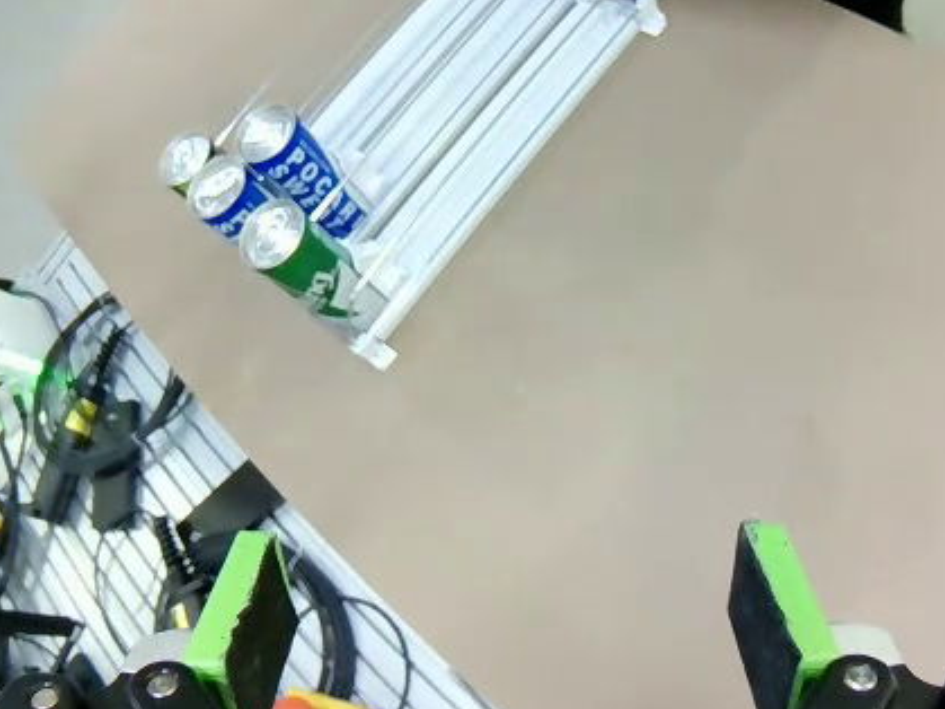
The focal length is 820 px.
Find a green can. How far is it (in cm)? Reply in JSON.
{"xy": [285, 244], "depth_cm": 52.5}
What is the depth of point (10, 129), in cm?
246.8
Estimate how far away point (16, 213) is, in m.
2.268
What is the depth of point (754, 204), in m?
0.592
